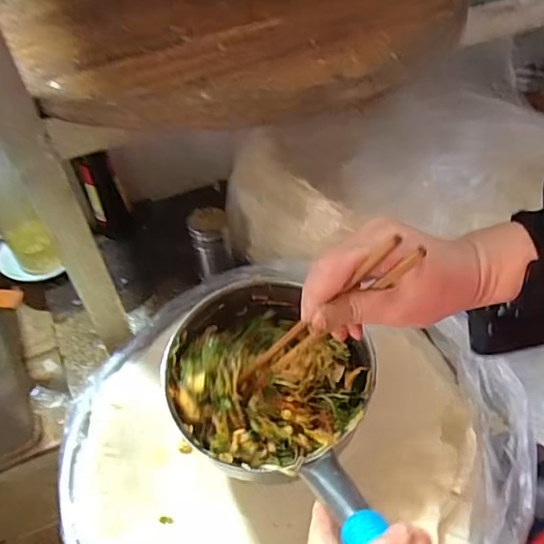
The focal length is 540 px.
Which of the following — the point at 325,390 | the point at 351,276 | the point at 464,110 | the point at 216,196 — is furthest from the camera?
the point at 216,196

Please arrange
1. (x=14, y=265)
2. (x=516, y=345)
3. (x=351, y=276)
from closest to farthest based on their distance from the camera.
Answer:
(x=351, y=276) → (x=516, y=345) → (x=14, y=265)

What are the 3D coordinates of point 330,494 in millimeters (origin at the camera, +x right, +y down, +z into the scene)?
(37, 140, 316)

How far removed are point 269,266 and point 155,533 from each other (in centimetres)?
30.8

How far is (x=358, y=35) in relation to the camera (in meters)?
0.43

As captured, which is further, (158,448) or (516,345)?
(158,448)

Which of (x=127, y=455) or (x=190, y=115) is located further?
(x=127, y=455)

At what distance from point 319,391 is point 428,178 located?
9.84 inches

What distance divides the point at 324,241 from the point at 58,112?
285 millimetres

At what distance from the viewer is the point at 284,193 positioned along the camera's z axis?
630mm

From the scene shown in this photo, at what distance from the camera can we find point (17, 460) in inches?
24.64

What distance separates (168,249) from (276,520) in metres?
0.45

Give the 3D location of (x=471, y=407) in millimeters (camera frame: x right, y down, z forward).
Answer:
(190, 130, 484)

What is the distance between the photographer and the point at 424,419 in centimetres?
48.8

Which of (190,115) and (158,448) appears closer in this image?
(190,115)

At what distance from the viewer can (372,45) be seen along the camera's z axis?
42.2 centimetres

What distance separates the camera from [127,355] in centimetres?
56.4

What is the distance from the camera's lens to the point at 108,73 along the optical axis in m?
0.42

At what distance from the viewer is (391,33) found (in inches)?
16.80

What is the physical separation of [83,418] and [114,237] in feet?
1.17

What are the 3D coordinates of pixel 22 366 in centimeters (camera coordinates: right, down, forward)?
(-32.4, 12.8, 71.3)

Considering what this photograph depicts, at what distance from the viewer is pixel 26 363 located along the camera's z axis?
0.72 m

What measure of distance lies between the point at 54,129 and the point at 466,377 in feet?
1.33
